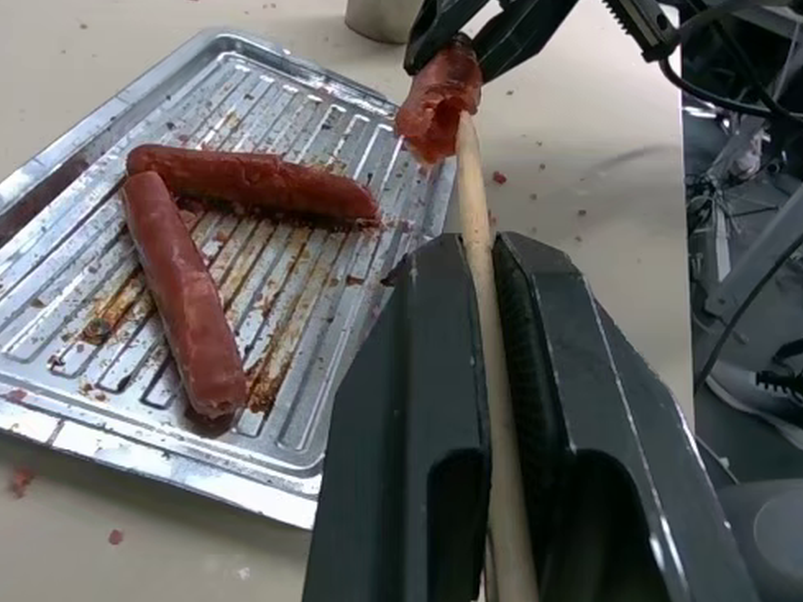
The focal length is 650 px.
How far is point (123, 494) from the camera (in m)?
0.154
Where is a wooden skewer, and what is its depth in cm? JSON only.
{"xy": [508, 520], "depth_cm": 6.7}
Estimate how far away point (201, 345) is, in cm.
17.5
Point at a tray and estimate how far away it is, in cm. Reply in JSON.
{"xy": [9, 286], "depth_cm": 18.6}
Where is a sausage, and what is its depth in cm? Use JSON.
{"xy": [201, 340], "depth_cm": 17.6}
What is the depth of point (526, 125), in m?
0.386
